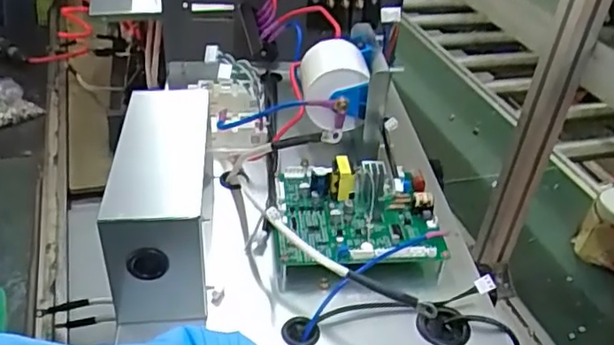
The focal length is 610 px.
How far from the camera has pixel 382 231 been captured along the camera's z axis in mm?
549

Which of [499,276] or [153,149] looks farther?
[499,276]

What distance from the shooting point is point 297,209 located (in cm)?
57.3

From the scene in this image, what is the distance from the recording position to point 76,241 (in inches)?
40.40

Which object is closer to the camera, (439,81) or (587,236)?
(587,236)

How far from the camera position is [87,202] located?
1.036 metres

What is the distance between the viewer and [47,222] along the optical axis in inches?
38.70

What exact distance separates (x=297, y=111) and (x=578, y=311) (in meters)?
0.560

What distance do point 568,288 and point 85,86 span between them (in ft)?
3.377

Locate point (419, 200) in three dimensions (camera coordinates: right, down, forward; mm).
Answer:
(105, 26, 563)

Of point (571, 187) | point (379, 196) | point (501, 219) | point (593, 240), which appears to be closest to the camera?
point (379, 196)

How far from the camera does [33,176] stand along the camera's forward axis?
3.341 ft

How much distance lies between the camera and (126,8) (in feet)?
3.471

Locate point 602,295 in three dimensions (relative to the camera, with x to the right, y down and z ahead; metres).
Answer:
(0.460, 0.191, 0.941)

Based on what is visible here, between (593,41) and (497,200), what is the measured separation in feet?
0.823

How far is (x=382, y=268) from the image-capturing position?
52.3 cm

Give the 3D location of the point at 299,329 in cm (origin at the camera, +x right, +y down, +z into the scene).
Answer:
(-0.6, 12.5, 48.2)

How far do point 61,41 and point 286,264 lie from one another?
100.5cm

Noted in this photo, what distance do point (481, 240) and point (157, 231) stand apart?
0.610m

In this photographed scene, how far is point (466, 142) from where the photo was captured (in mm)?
1316

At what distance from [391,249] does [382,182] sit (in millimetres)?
81

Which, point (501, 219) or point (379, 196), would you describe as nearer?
point (379, 196)

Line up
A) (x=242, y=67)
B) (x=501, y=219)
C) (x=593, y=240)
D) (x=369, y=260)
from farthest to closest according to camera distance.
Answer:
(x=593, y=240), (x=501, y=219), (x=242, y=67), (x=369, y=260)
